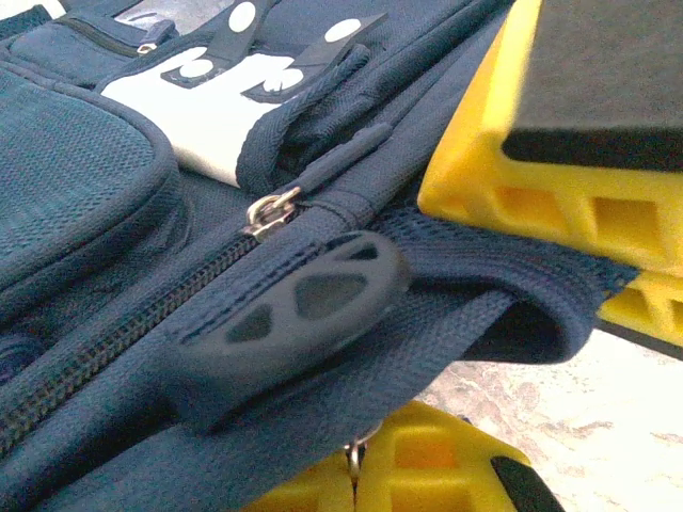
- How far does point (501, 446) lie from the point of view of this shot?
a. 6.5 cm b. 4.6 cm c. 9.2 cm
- a
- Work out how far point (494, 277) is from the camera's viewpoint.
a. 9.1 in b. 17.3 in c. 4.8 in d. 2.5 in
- d
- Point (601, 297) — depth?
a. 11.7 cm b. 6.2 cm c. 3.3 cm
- b
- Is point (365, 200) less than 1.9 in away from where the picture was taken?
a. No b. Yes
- a
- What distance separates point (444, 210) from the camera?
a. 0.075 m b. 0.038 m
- a
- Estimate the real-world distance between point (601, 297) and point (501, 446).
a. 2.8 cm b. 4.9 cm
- a
